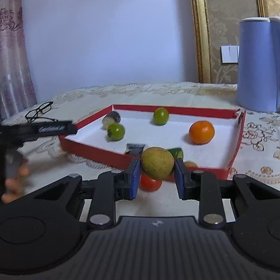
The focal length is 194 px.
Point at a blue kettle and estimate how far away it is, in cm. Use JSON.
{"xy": [266, 64], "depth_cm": 38.7}
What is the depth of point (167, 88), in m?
0.718
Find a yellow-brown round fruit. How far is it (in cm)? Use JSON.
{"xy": [157, 162], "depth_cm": 12.8}
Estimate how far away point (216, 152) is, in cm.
29.4
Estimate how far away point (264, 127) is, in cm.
34.6
